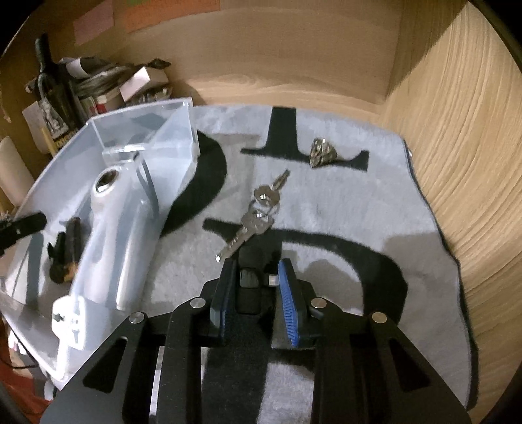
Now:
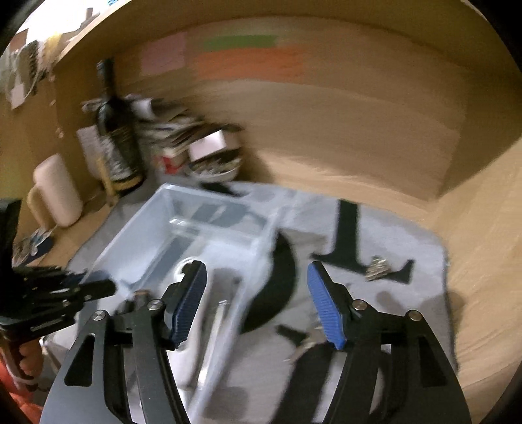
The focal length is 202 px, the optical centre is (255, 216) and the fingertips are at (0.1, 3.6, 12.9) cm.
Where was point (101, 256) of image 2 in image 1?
[30, 192]
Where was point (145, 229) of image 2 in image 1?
[77, 165]
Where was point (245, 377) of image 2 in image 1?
[169, 287]
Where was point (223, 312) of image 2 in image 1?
[144, 221]
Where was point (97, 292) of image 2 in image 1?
[28, 225]
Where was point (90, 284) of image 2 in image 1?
[21, 219]
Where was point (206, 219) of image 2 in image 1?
[132, 139]
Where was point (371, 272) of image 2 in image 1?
[315, 156]
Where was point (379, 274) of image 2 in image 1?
[324, 156]
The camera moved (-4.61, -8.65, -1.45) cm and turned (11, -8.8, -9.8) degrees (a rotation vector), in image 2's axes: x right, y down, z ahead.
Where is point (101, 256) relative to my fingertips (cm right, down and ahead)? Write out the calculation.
Match in image 1: (30, 192)
Lens distortion: too large to triangulate
Depth by eye ≈ 16.6 cm
Right of the camera ≈ -16.4 cm
Down from the camera ≈ 4.2 cm
From the fingertips = (right, down, depth) - fingertips = (-16.4, 4.2, 16.6) - (0.1, 3.6, 12.9) = (-16.5, 0.6, 3.7) cm
If I closed now, would that point be between the fingertips? no
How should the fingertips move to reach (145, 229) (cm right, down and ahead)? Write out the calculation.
Match in image 1: (77, 165)
Lens distortion: too large to triangulate
Depth by eye ≈ 23.4 cm
Right of the camera ≈ -14.3 cm
Down from the camera ≈ 1.7 cm
From the fingertips = (right, down, depth) - fingertips = (-14.3, 1.7, 23.4) - (0.1, 3.6, 12.9) = (-14.4, -1.9, 10.5) cm
If I closed now, would that point be between the fingertips? no
